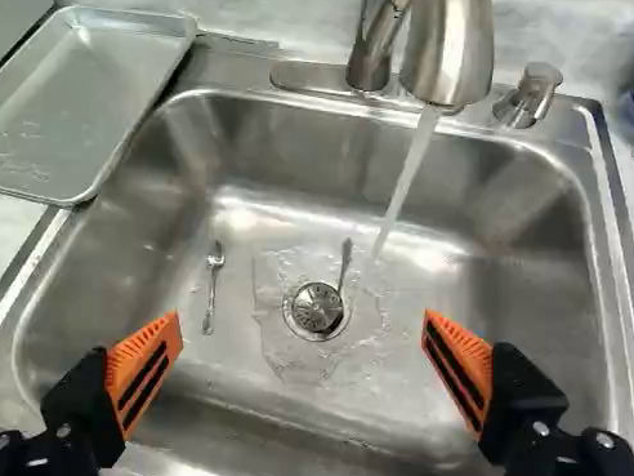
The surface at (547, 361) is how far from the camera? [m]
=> 0.339 metres
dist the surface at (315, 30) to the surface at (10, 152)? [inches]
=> 17.0 inches
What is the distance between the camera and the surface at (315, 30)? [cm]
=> 45.4 centimetres
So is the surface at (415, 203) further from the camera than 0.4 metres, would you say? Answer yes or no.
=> yes
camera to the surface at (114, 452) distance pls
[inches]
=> 4.4 inches
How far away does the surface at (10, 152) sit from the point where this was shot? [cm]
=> 35.8 centimetres
